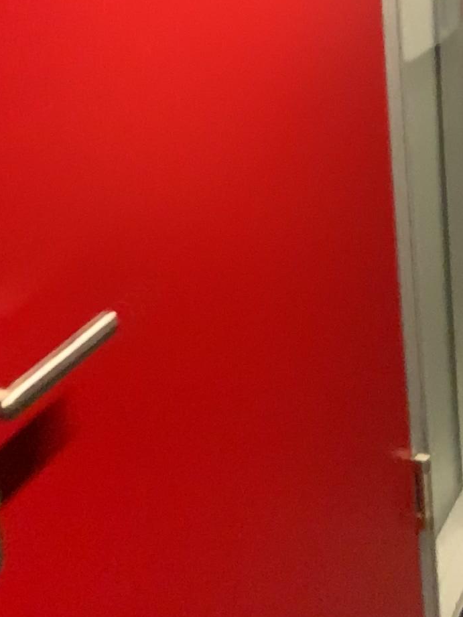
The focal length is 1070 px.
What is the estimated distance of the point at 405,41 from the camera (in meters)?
1.79

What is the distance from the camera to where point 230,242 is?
1058 mm

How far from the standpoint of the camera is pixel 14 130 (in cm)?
74

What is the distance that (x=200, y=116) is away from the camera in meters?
0.98

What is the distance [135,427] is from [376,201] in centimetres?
62

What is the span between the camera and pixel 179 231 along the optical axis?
97cm

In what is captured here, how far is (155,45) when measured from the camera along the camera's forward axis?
2.93ft

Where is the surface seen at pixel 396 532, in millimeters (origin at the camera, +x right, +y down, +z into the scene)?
(237, 322, 1615)

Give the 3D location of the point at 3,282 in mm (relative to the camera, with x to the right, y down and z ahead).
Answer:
(-160, -18, 752)

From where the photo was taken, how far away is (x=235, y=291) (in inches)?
42.4

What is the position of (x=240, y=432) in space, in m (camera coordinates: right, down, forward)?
(0.01, 0.13, 1.12)

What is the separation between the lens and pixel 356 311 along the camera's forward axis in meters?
1.40

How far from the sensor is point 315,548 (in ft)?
4.38
